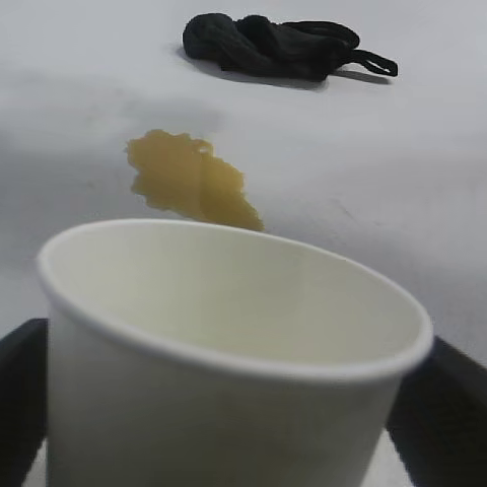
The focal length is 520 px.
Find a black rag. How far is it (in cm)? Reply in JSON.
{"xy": [307, 50], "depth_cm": 34.5}
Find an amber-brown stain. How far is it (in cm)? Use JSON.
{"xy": [181, 178], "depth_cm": 26.1}
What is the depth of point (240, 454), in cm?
7.9
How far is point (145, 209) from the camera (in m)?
0.24
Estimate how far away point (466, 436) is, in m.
0.09
